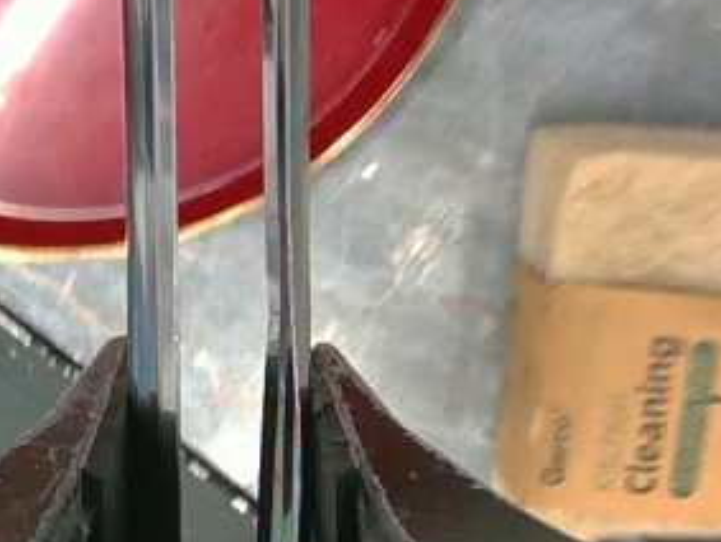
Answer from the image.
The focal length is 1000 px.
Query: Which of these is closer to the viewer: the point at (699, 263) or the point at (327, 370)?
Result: the point at (327, 370)
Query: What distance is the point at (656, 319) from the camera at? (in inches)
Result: 12.6 inches
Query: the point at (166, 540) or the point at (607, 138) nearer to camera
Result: the point at (166, 540)
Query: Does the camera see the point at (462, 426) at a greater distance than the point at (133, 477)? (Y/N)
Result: Y
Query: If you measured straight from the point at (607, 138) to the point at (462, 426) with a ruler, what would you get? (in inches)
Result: 4.7 inches
